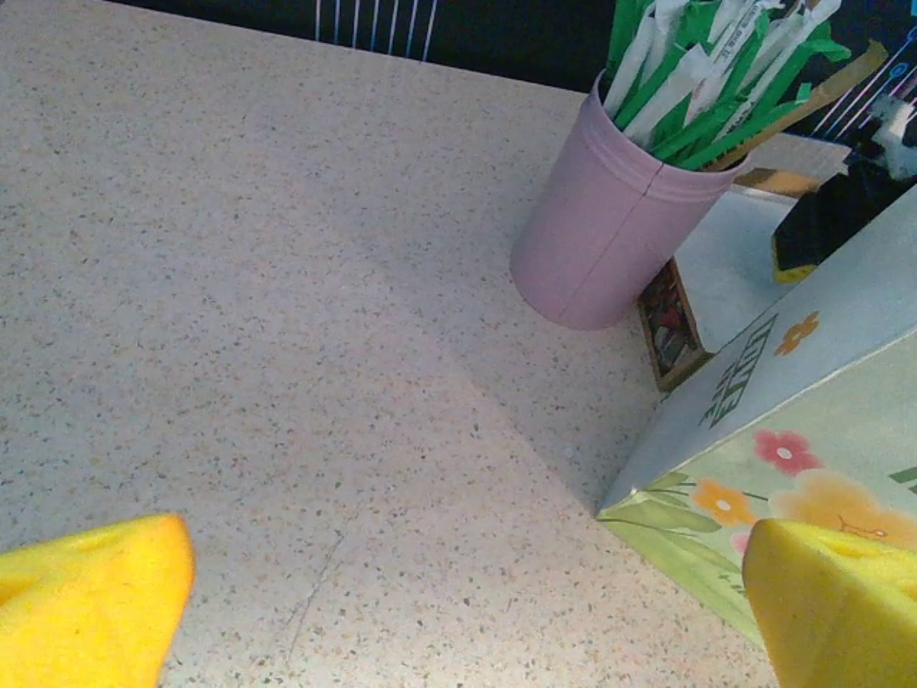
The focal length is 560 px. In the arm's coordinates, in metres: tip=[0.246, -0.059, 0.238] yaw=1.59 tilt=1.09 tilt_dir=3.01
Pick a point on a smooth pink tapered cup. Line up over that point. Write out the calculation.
Smooth pink tapered cup: at (616, 211)
Spot straight below the gripper: (349, 660)
Gap right in the picture ≈ 0.121 m
Gap up in the picture ≈ 0.230 m
Picture right, in the arm's axes = (cos(yaw), sin(yaw)) = (cos(1.59), sin(1.59)) = (-0.019, 1.000)
Picture up, in the arm's axes = (-sin(yaw), cos(yaw)) = (-1.000, -0.019)
Move = gap right * picture right + gap up * picture up = 0.121 * (-0.019, 1.000) + 0.230 * (-1.000, -0.019) = (-0.232, 0.117) m
Goal = tip + move = (0.246, -0.059) + (-0.232, 0.117) = (0.014, 0.058) m
Length of the move = sqrt((-0.232)^2 + 0.117^2) = 0.260 m
Already lined up (within 0.02 m)? 0.260 >= 0.02, so no
